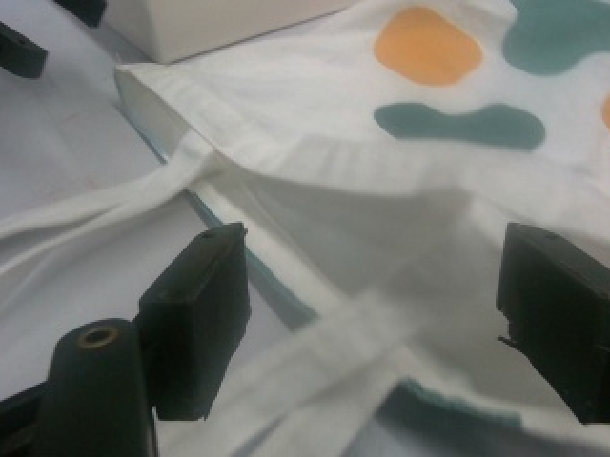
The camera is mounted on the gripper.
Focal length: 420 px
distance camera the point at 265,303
I'd say 8.4 in.
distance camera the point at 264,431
I'd say 6.6 in.
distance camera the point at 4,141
I'd say 11.4 in.
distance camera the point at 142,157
I'd say 11.3 in.
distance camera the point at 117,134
I'd say 11.8 in.
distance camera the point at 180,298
I'd say 2.8 in.
